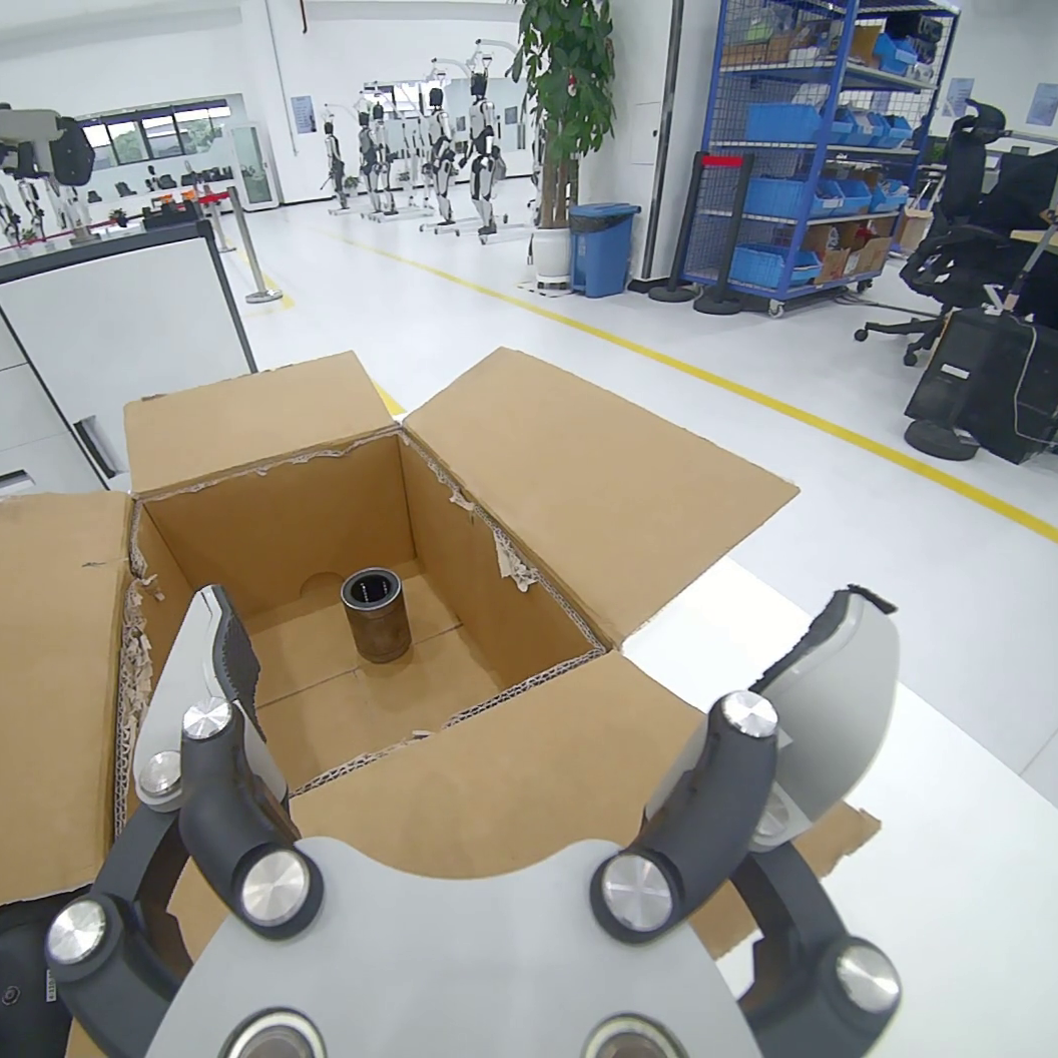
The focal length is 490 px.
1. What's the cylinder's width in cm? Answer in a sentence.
The real width of the cylinder is roughly 4.7 cm.
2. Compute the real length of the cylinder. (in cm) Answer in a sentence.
The longest side of the cylinder is approximately 8.2 cm.
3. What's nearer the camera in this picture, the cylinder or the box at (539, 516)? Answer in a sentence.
Looking at the cylinder and the box at (539, 516), the camera sits closer to the box.
